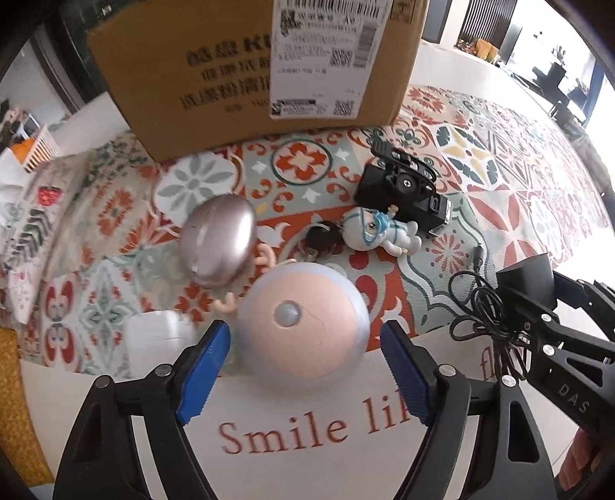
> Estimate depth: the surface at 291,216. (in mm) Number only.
165
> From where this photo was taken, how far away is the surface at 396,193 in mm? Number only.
140
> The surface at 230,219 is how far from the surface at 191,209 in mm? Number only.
59
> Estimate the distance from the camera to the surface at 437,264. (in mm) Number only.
153
